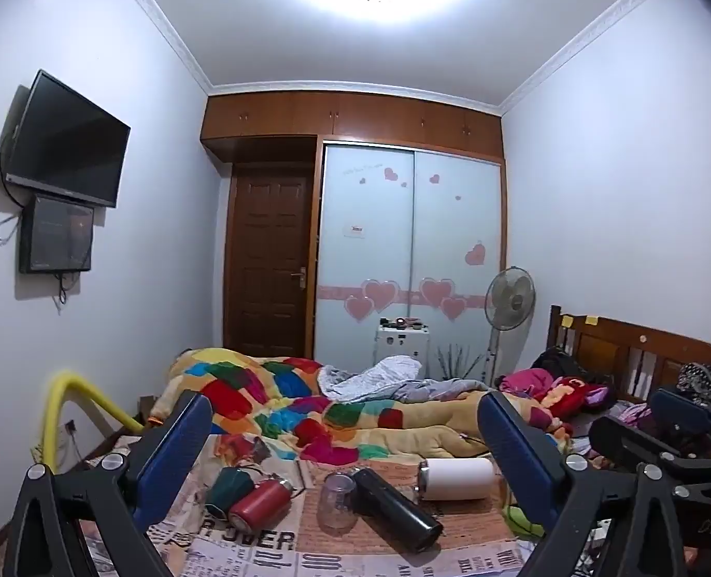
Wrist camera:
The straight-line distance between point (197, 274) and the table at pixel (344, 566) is 2.62 metres.
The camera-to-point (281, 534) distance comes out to 0.39 metres.
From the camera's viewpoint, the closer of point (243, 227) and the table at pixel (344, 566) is the table at pixel (344, 566).
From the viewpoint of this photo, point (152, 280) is 1.76 metres away.
